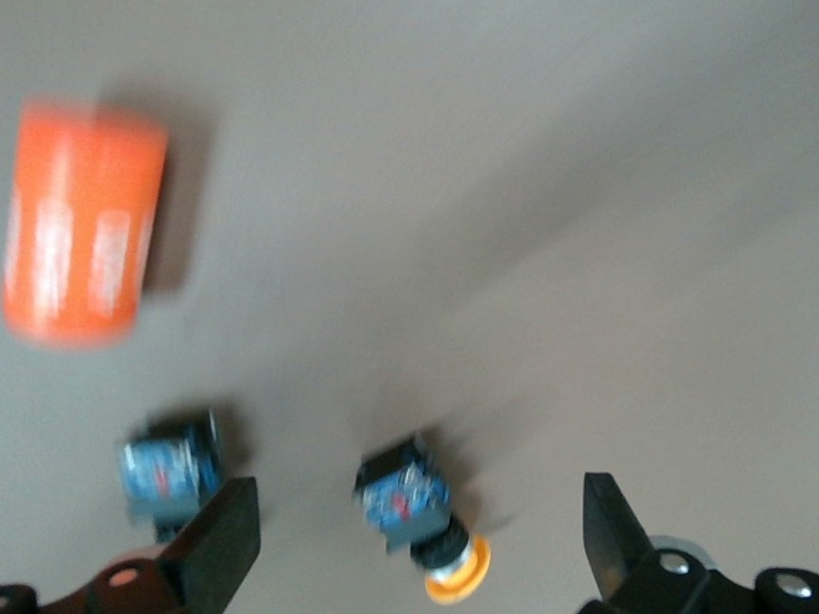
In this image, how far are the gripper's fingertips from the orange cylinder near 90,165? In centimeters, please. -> 16.1cm
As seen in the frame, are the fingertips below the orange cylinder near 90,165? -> yes
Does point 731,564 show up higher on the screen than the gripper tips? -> no
